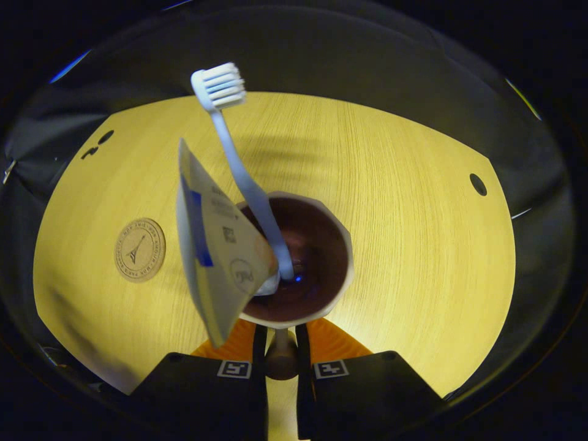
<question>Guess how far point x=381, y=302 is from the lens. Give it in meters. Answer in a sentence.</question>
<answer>Its depth is about 0.183 m.</answer>
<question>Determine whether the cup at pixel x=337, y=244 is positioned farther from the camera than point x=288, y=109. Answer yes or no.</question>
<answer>no</answer>
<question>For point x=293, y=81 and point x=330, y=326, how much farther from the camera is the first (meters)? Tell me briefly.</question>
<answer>By about 0.164 m.</answer>
